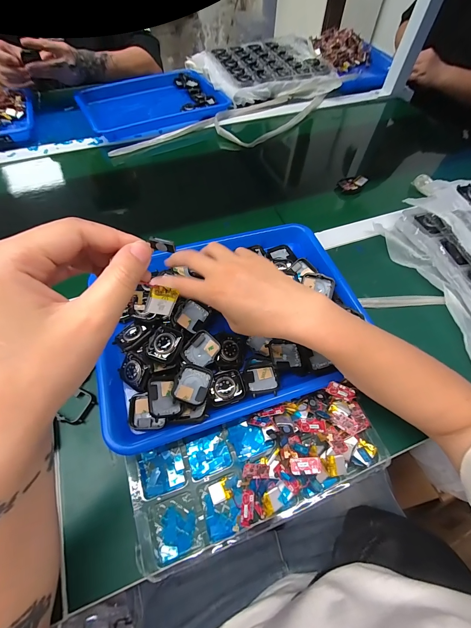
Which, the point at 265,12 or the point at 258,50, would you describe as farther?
the point at 265,12

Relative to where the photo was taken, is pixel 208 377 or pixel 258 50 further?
pixel 258 50

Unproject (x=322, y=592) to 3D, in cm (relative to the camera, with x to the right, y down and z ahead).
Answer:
(8.4, 27.0, 26.6)

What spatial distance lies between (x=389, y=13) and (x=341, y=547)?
1900 mm

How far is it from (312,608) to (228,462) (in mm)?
143

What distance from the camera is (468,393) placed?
258 millimetres

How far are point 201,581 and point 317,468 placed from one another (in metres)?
0.277

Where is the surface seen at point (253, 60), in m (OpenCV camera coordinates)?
(0.049, -0.683, 0.741)

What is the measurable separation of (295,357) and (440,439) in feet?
0.516

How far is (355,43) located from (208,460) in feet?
3.811

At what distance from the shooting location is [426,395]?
24.9 cm

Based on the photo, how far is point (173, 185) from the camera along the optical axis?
0.695 m

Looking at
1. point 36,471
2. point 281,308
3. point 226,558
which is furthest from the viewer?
point 226,558

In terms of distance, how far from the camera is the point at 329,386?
29.9 cm

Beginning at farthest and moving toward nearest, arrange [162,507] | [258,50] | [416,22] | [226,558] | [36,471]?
[258,50] > [416,22] > [226,558] > [162,507] > [36,471]

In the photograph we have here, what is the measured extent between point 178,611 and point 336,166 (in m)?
1.380

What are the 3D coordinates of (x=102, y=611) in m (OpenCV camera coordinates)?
(-0.288, 0.645, 0.596)

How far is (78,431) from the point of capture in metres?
0.304

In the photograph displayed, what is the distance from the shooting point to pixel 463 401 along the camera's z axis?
0.250 meters

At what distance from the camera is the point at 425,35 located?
0.625m

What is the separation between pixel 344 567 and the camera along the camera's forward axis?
0.946ft

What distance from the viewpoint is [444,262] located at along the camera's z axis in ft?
1.318
